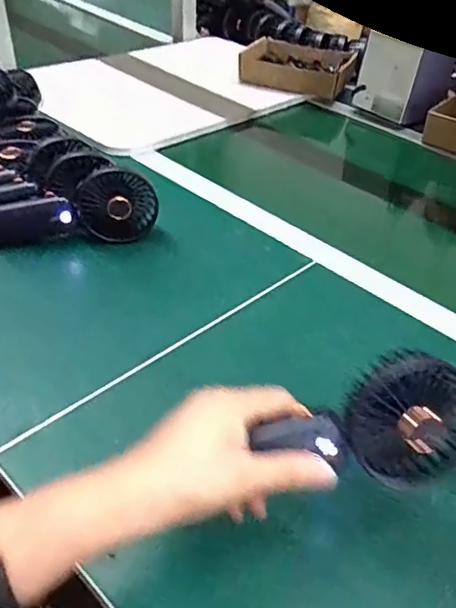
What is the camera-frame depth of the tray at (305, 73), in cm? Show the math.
Opposite edges: (238, 58), (352, 76)
True size across the view ≈ 25.4 cm
Size in the image = √((352 - 238)² + (76 - 58)²) = 115 px
Focal length ≈ 550 px
Depth = focal length · true size / size in the image = 550 · 25.4 / 115 = 121.5 cm
